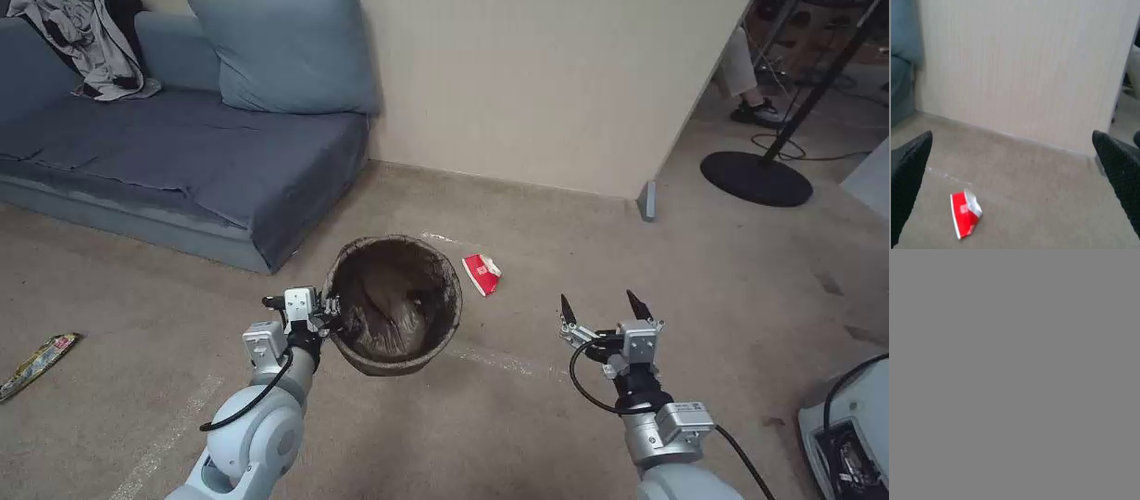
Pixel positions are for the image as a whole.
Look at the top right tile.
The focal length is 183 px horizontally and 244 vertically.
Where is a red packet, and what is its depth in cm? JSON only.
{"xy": [965, 212], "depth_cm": 63.6}
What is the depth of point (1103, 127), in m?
0.999
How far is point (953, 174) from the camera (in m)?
0.829
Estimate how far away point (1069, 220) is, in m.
0.706
